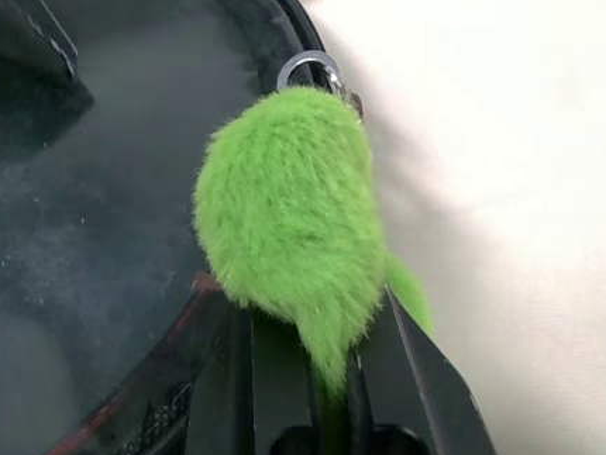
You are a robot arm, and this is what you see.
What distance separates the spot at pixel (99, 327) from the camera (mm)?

97 mm

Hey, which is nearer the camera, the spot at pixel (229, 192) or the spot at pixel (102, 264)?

the spot at pixel (229, 192)

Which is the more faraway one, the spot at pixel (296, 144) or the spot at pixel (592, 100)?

the spot at pixel (592, 100)

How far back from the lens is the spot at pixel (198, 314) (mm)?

99 mm

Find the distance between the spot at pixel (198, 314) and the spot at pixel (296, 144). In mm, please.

43 mm

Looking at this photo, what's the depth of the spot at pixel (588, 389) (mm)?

127 mm

